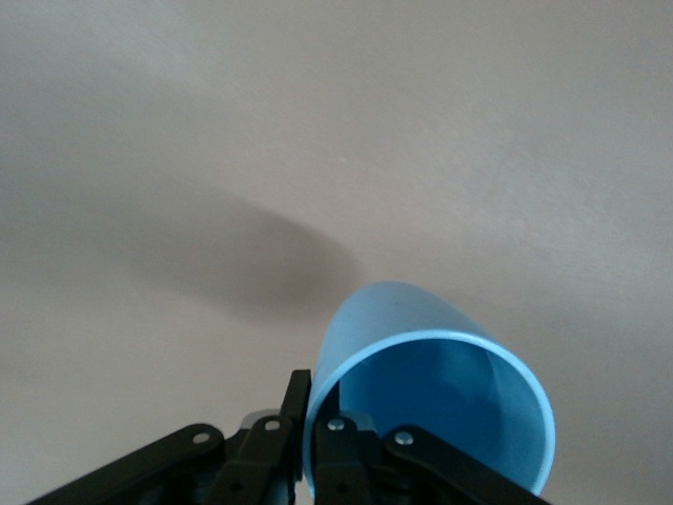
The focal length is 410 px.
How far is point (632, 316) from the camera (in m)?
0.297
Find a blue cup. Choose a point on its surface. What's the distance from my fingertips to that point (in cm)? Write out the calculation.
Where the fingertips would meet: pixel (314, 411), depth ≈ 16.4 cm
Blue cup: pixel (410, 362), depth ≈ 22.3 cm
Forward = object depth − fingertip depth = 22.3 − 16.4 = 5.9 cm
Right of the fingertips ≈ 4.9 cm
Down from the fingertips ≈ -0.5 cm
Distance = √(forward² + right² + down²) = √(5.9² + 4.9² + (-0.5)²) = 7.7 cm
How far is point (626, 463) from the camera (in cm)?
32.9
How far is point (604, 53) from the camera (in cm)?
25.3
